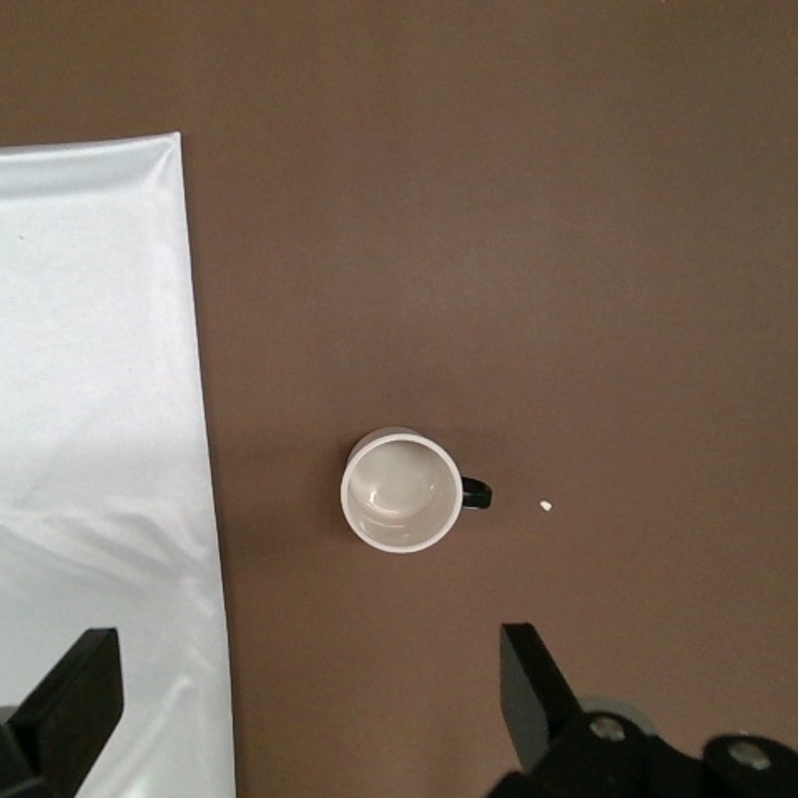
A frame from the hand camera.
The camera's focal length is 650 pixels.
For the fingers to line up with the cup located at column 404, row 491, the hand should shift 60 millimeters to the right.
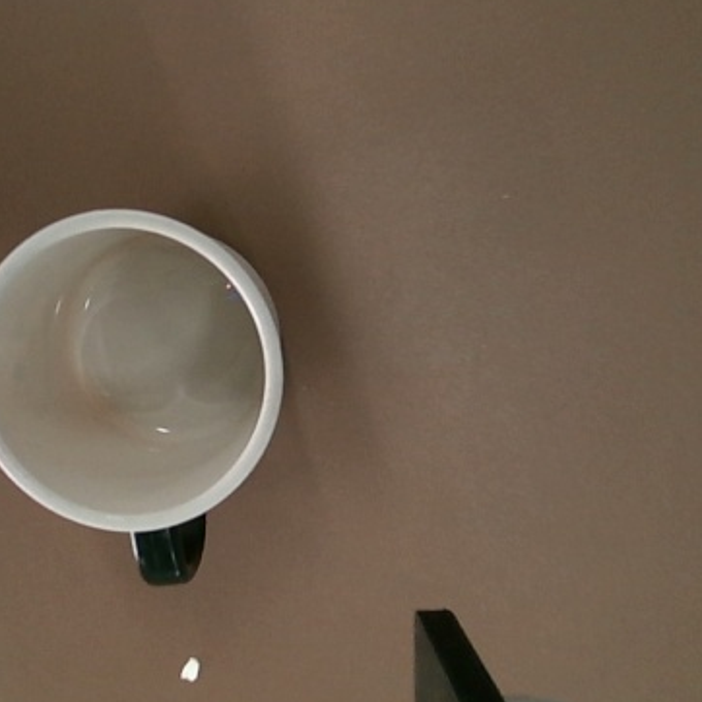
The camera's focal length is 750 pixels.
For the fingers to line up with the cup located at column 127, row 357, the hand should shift 36 millimeters to the left.
